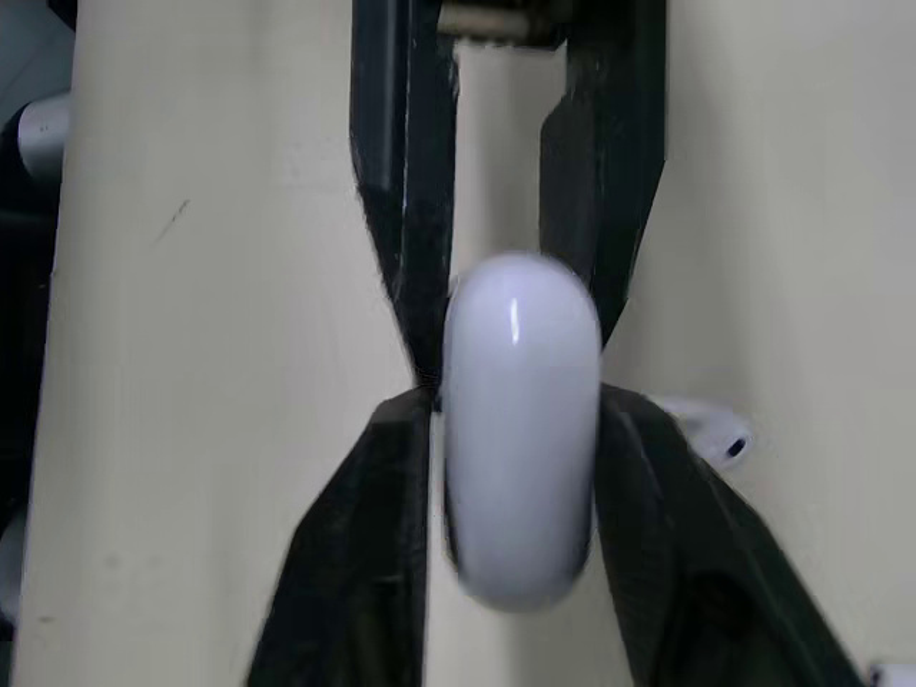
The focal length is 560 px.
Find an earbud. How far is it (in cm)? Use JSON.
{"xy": [523, 337], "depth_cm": 7.2}
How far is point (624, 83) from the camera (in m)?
0.09
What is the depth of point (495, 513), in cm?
7.2
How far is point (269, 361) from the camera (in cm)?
16.3
